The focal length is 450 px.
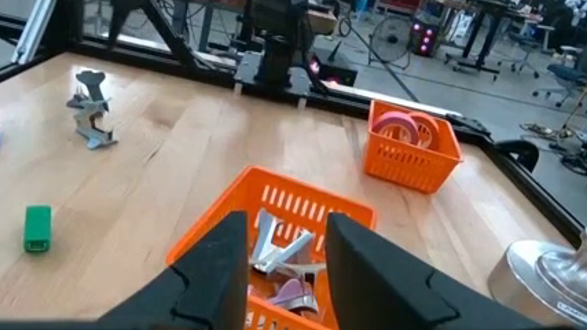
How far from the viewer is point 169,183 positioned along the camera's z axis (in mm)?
424

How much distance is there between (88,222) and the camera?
13.49 inches

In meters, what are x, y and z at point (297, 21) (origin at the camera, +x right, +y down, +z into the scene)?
(0.005, -0.217, 0.670)

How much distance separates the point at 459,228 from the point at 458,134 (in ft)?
1.033

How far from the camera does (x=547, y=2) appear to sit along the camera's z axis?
13.019 ft

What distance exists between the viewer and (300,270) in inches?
13.26

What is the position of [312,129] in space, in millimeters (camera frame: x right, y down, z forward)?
(26, -51, 655)

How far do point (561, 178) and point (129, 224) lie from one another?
3.713 m

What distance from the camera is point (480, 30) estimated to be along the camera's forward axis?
4.236 meters

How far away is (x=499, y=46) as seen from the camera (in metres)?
4.453

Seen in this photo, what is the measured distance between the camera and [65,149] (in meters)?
0.430

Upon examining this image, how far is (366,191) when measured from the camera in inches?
20.52

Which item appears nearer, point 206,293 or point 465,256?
point 206,293

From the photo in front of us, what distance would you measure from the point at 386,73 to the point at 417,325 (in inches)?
145.55

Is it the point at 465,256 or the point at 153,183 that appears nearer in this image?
the point at 153,183

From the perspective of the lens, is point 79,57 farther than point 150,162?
Yes

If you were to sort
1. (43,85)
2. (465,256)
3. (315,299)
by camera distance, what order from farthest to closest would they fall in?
(43,85), (465,256), (315,299)

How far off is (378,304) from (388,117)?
54.3 centimetres

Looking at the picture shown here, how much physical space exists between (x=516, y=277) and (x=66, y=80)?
0.574m

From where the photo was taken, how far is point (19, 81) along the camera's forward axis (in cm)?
54.5

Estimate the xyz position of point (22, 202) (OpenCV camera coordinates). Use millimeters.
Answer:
(-220, 31, 340)

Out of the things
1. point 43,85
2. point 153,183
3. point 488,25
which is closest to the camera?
point 153,183

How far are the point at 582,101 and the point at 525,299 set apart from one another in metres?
4.198
